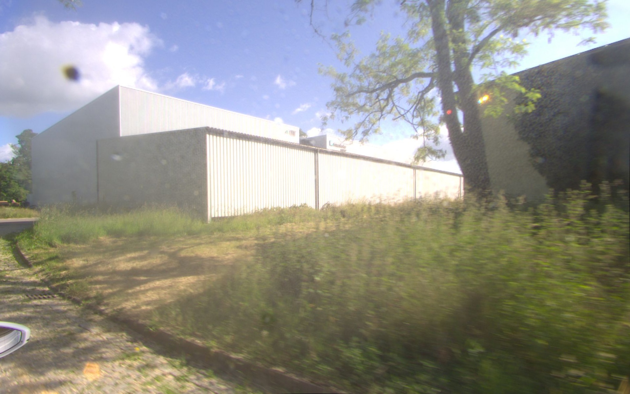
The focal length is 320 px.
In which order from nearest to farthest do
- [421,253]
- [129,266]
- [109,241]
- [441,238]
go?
[421,253], [441,238], [129,266], [109,241]

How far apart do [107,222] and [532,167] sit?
14059mm

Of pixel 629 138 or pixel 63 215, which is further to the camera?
pixel 63 215

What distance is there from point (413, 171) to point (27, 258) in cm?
2907

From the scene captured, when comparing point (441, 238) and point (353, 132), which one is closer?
point (441, 238)

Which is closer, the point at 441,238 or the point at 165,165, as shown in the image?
the point at 441,238

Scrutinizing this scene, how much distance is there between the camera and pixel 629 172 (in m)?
8.08

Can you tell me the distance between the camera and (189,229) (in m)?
11.5

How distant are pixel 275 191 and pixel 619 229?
48.9 ft

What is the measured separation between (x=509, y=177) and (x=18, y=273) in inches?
505

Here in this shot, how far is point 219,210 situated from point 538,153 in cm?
1226

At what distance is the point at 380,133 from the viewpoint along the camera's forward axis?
10.4m

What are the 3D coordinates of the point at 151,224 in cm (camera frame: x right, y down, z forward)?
(-600, 75, 1178)

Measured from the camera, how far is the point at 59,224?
37.5ft

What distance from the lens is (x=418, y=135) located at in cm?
1271

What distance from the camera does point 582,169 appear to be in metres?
8.67

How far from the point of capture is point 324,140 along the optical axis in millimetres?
67942

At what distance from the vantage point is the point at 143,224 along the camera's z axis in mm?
11873

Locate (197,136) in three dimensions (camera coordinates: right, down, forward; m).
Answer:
(-5.49, -2.96, 14.96)

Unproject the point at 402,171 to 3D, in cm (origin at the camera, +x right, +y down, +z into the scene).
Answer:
(800, -276, 2963)

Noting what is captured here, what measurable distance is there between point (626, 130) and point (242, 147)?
13809 mm

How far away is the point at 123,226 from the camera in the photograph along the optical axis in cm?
1151

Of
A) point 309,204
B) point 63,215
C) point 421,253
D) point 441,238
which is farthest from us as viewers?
point 309,204
